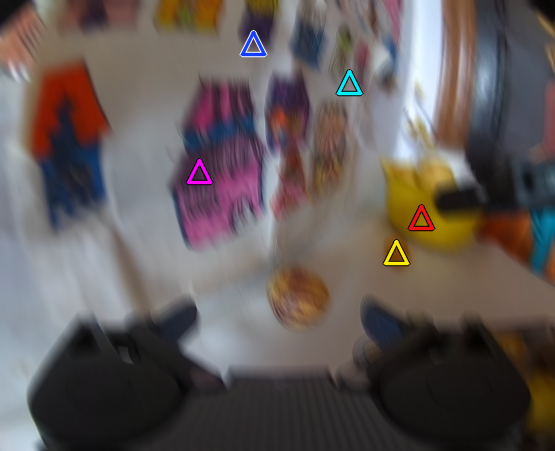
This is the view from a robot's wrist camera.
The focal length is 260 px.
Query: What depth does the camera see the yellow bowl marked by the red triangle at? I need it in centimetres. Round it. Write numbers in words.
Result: thirty-four centimetres
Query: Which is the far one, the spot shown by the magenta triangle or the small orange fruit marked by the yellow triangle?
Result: the small orange fruit marked by the yellow triangle
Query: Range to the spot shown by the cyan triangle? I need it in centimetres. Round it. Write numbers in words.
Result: twenty-four centimetres
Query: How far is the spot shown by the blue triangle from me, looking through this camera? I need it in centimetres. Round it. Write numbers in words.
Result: thirteen centimetres
